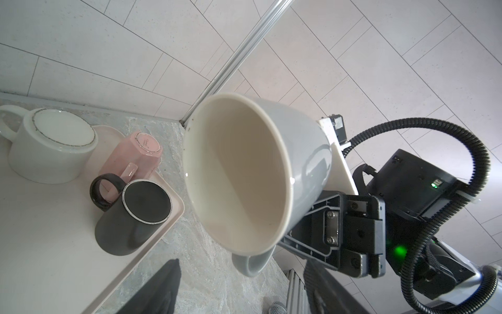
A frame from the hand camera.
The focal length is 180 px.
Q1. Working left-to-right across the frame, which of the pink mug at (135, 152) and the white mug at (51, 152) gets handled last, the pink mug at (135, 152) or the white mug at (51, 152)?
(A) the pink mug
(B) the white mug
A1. A

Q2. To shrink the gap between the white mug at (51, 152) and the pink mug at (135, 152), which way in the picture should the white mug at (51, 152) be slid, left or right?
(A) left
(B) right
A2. B

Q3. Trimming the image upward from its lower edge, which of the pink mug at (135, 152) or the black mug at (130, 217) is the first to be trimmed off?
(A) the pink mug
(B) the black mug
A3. B

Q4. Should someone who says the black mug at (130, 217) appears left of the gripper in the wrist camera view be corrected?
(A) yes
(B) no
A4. B

